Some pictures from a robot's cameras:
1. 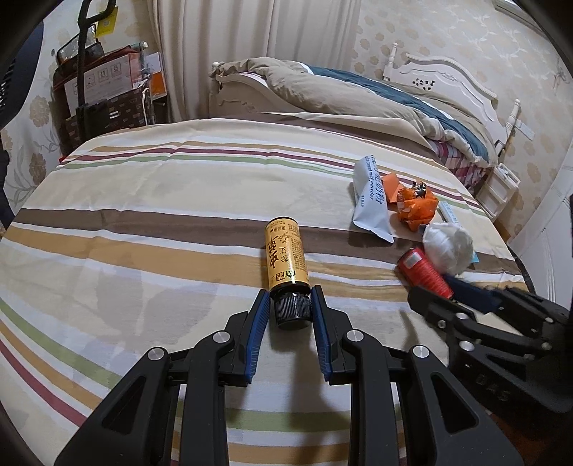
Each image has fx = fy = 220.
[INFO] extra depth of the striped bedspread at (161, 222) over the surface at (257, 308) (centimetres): 6
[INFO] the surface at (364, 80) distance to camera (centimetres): 133
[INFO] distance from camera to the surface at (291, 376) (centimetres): 10
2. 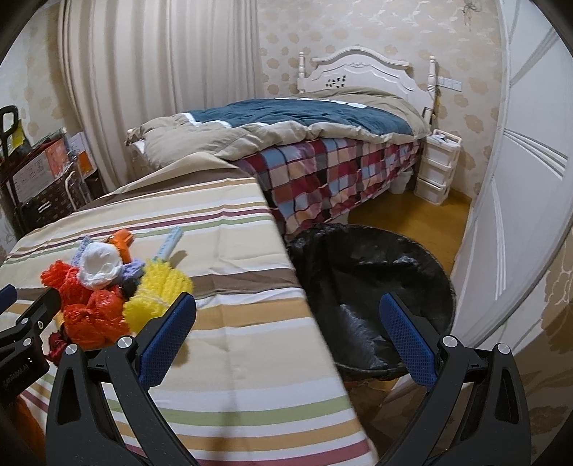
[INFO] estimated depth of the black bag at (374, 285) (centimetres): 39
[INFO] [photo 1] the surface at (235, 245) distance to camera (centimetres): 16
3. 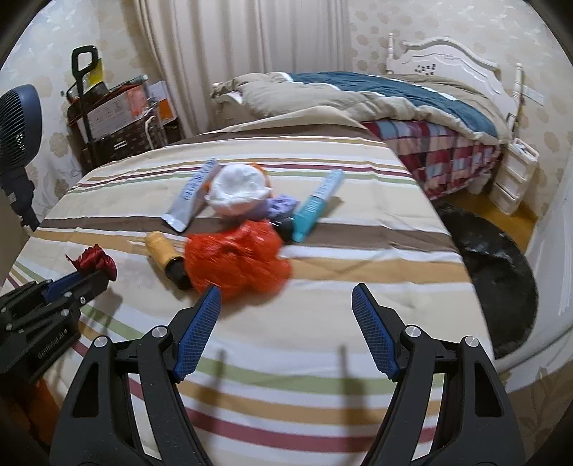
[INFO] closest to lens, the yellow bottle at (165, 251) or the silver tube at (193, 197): yellow bottle
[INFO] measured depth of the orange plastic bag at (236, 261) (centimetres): 15
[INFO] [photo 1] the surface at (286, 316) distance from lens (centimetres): 11
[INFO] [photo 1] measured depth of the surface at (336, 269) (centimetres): 16
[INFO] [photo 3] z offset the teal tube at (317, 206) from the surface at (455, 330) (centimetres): 9
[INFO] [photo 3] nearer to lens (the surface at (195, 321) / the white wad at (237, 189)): surface at (195, 321)
